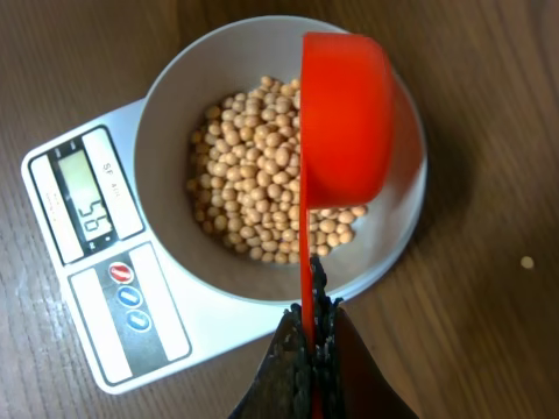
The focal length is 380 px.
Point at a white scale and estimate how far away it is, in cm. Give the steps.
Location: (158, 321)
Edges: (95, 119), (199, 362)
Size in the image = √((199 - 95)² + (362 - 119)²) = 264 px
Physical size ≈ 15.2 cm
Distance = focal length · physical size / size in the image = 380 · 15.2 / 264 = 21.9 cm
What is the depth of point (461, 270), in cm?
23.1
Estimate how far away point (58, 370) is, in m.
0.225
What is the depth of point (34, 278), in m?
0.230
